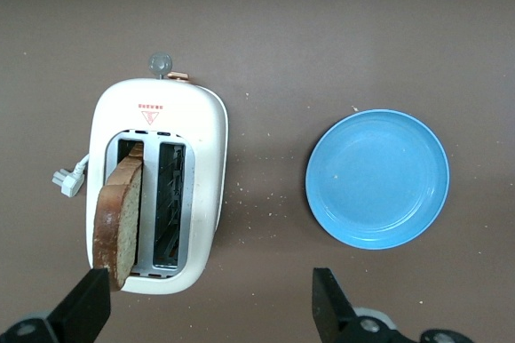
**Question:** Break down the path from the hand to the white toaster into its three gripper-frame parts.
a) left by 45 mm / up by 74 mm / forward by 172 mm b) left by 45 mm / down by 74 mm / forward by 172 mm c) right by 45 mm / up by 74 mm / forward by 172 mm d) right by 45 mm / down by 74 mm / forward by 172 mm
**Answer:** a)

**Question:** Can you see if the blue plate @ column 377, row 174 is left of the fingertips?
a) No b) Yes
**Answer:** a)

**Question:** Along the gripper's pointing direction, how far is the fingertip plane from the blue plate?
a) 128 mm b) 522 mm c) 327 mm d) 204 mm
**Answer:** c)

